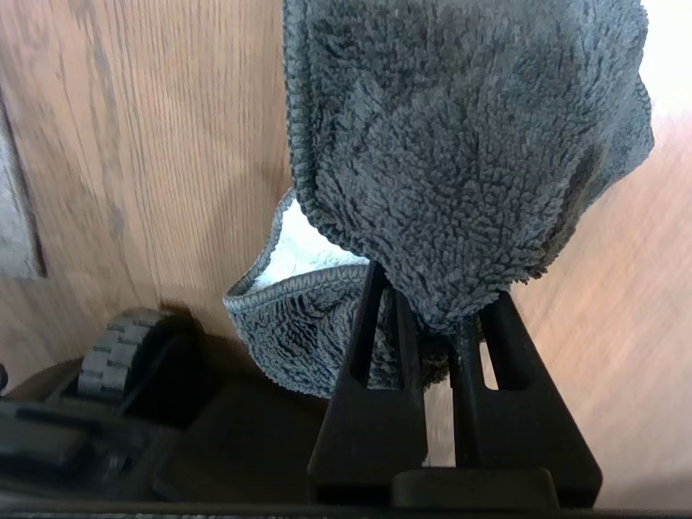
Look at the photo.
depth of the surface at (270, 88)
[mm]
395 millimetres.
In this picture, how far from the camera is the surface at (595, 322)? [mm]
432 millimetres.
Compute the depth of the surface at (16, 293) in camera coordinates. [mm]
627 millimetres.
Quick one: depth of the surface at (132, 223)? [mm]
514 millimetres.
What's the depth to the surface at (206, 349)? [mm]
589 millimetres.
